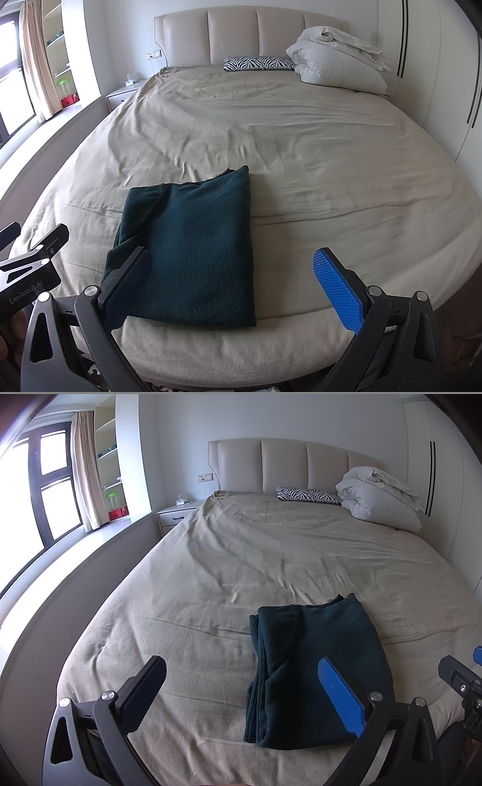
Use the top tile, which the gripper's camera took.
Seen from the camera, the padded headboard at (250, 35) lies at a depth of 56.0 inches.
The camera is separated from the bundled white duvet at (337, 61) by 36.2 inches.
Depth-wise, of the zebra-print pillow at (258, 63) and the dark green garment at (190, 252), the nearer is the dark green garment.
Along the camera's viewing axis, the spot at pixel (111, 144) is 22.4 inches out.
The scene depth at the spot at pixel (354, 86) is 40.3 inches.
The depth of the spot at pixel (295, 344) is 8.3 inches.
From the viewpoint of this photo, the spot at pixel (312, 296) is 10.5 inches away.
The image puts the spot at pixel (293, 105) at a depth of 31.1 inches.
